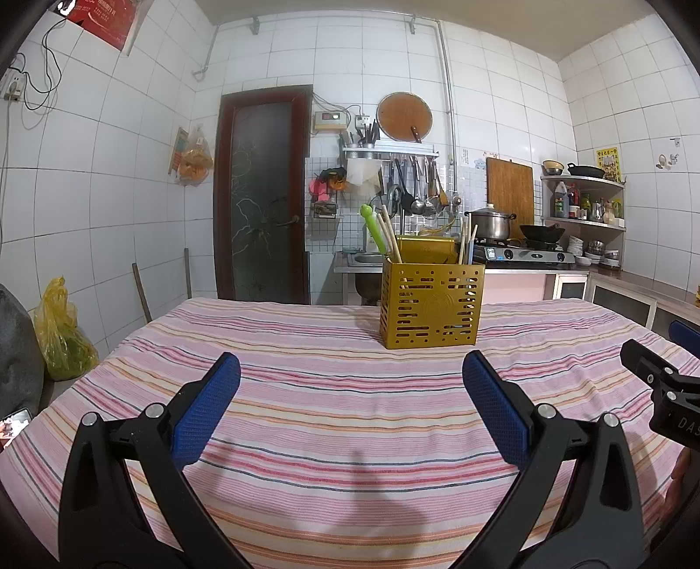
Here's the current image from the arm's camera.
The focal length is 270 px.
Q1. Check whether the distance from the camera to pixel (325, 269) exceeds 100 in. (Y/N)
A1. N

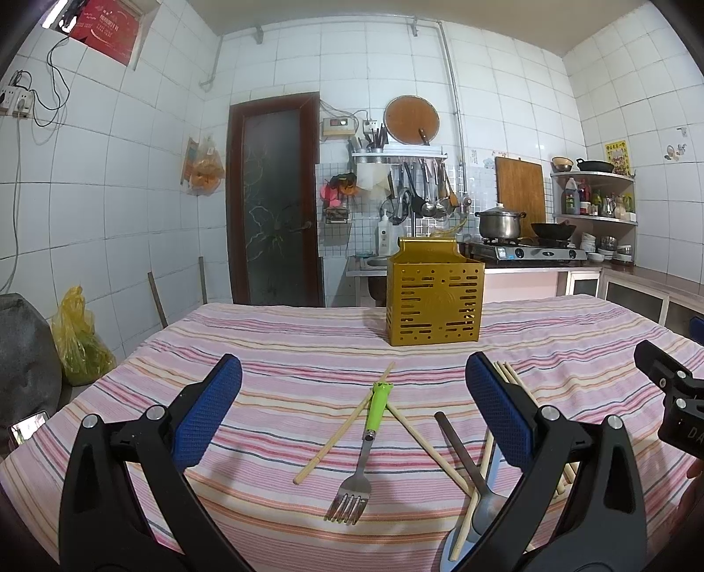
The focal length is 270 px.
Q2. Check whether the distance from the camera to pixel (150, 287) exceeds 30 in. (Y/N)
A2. Y

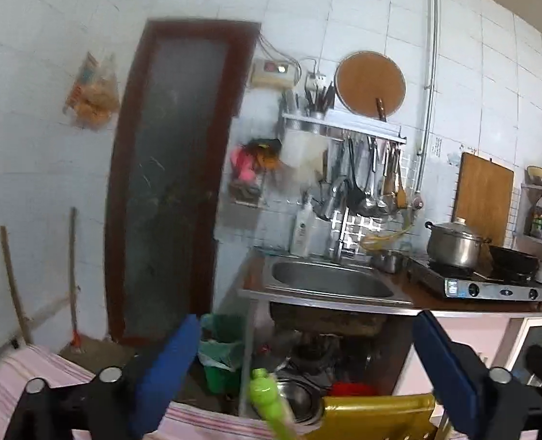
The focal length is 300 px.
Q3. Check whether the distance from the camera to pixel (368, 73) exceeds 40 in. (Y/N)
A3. Y

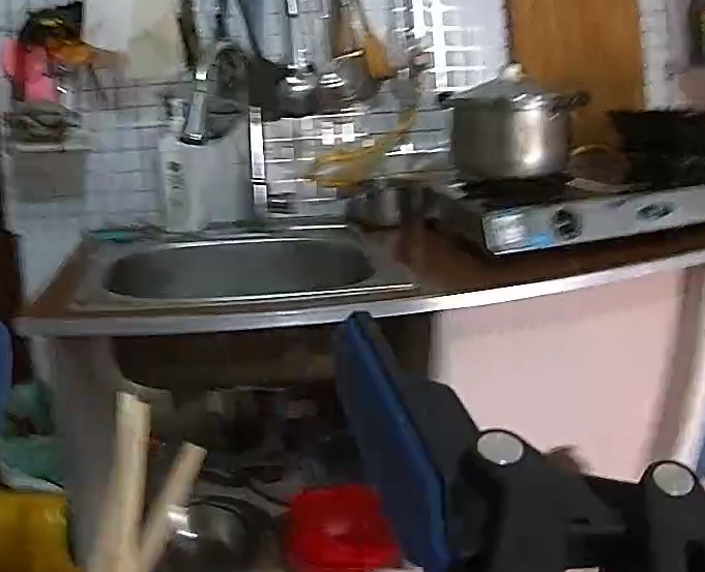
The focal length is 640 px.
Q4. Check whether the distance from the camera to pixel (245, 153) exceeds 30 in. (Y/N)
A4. Y

